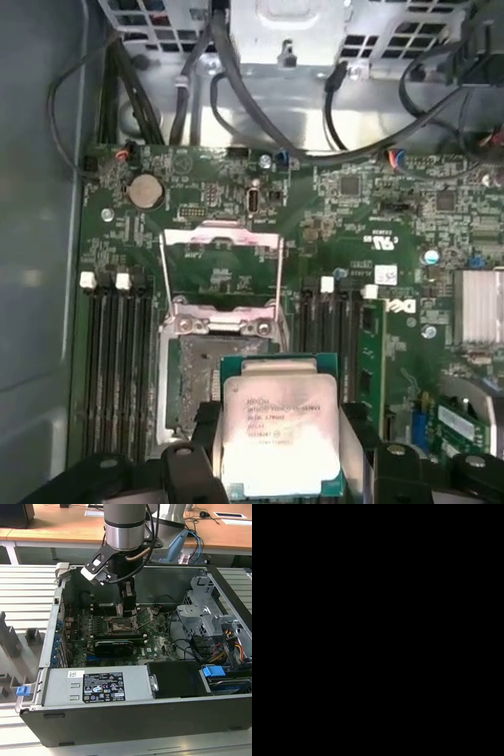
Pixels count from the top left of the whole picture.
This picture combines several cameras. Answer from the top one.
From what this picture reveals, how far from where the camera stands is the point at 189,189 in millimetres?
254

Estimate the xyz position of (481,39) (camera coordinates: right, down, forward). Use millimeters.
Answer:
(102, -94, 182)

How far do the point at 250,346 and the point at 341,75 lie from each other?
0.176 meters

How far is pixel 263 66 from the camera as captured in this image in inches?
6.99

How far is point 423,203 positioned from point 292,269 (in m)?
0.089

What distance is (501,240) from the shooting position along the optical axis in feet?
0.811

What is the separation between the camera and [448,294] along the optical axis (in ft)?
0.805

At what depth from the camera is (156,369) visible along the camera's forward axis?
24.6 cm

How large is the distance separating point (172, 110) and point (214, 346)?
15.5cm

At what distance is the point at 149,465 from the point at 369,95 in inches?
9.79

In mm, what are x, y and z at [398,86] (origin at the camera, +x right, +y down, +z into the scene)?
(96, -108, 271)

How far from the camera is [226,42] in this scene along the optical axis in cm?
18.8

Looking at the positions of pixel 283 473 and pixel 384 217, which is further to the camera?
pixel 384 217

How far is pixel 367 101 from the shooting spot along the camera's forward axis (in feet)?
0.885

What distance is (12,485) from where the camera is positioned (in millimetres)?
200

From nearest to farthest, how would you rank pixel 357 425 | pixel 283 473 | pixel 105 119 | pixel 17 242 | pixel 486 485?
pixel 486 485
pixel 357 425
pixel 283 473
pixel 17 242
pixel 105 119

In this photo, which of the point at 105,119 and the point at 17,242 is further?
the point at 105,119
